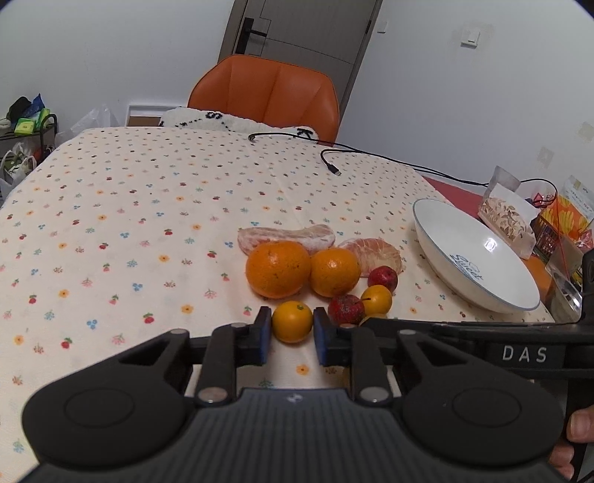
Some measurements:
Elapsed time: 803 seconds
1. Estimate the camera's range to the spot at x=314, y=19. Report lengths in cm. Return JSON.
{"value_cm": 123.3}
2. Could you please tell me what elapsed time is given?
The elapsed time given is 803 seconds.
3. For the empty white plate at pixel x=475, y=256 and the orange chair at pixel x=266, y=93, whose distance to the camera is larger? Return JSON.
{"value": "orange chair"}
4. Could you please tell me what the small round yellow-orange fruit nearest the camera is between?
It is between the two black jaws of the gripper.
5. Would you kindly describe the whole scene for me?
A black gripper reaches over a table covered with a cream cloth that has a small colourful print, where several round fruits and pale pinkish wedges are grouped together. A white bowl and assorted items sit on the right, and a cable lies across the far part of the table. Behind the table are an orange-brown chair, a grey door and pale walls.
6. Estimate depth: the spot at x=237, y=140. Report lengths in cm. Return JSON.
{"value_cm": 43.2}
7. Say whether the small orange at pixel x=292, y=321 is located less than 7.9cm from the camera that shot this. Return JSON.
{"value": false}
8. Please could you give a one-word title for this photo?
Fruit
